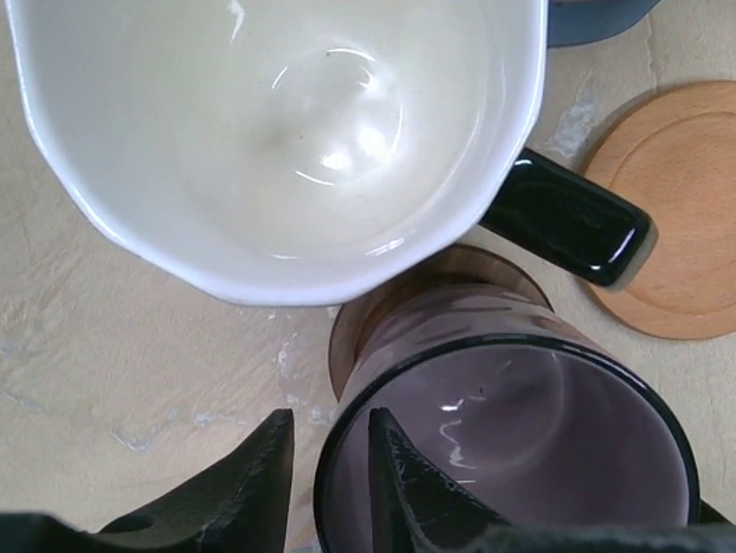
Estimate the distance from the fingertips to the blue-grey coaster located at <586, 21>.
approximately 0.156 m

